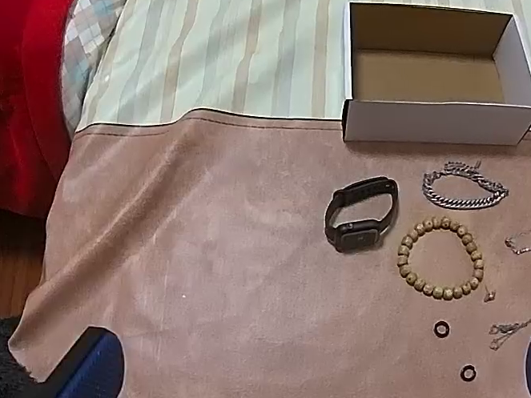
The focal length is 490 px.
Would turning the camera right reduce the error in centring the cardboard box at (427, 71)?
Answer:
Yes
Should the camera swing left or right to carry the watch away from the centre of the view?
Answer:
Left
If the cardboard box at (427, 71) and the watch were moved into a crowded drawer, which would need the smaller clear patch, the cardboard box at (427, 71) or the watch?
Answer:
The watch
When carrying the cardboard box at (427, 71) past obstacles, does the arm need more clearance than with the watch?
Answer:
Yes
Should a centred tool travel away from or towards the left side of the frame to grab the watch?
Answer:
Away from
